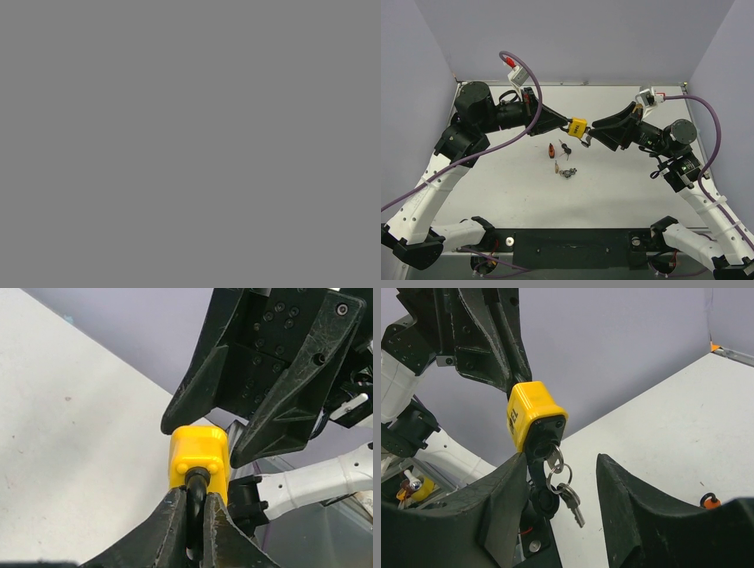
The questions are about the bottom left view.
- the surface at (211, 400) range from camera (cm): 25.1
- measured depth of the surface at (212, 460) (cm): 15.8
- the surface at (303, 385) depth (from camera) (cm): 21.2
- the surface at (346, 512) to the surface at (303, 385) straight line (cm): 84.4
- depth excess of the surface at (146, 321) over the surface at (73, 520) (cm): 24.9
